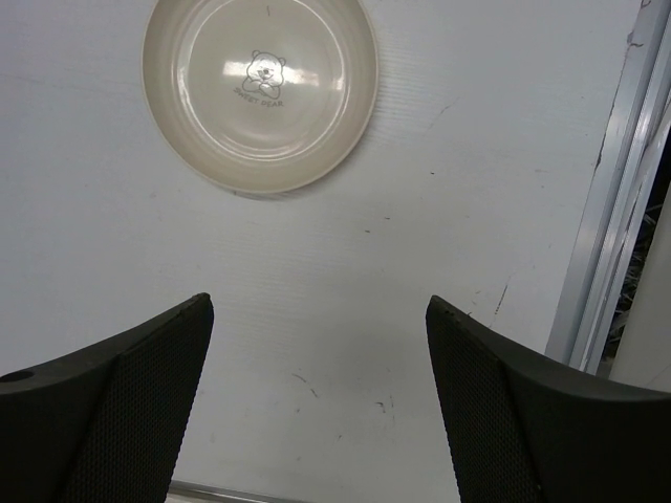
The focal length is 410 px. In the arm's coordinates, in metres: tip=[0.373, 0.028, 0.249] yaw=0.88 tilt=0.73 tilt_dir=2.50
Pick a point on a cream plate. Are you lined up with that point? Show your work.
Cream plate: at (262, 86)
Spot straight below the gripper: (340, 235)
Error right in the picture ≈ -0.070 m
Error up in the picture ≈ 0.132 m
Picture right, in the arm's axes = (cos(yaw), sin(yaw)) = (cos(0.88), sin(0.88)) = (0.637, 0.771)
Picture up, in the arm's axes = (-sin(yaw), cos(yaw)) = (-0.771, 0.637)
Move = error right × picture right + error up × picture up = -0.070 × (0.637, 0.771) + 0.132 × (-0.771, 0.637) = (-0.146, 0.030) m
New position = tip + move = (0.373, 0.028) + (-0.146, 0.030) = (0.227, 0.058) m
Length of the move = √((-0.146)² + 0.030²) = 0.149 m
Lined up (within 0.02 m)? 0.149 ≥ 0.02, so no
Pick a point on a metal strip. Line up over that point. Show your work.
Metal strip: at (632, 123)
Spot straight below the gripper: (340, 235)
Error right in the picture ≈ 0.260 m
Error up in the picture ≈ 0.105 m
Picture right, in the arm's axes = (cos(yaw), sin(yaw)) = (cos(0.88), sin(0.88)) = (0.637, 0.771)
Picture up, in the arm's axes = (-sin(yaw), cos(yaw)) = (-0.771, 0.637)
Move = error right × picture right + error up × picture up = 0.260 × (0.637, 0.771) + 0.105 × (-0.771, 0.637) = (0.085, 0.267) m
New position = tip + move = (0.373, 0.028) + (0.085, 0.267) = (0.458, 0.295) m
Length of the move = √(0.085² + 0.267²) = 0.280 m
Lined up already (within 0.02 m)? 0.280 ≥ 0.02, so no
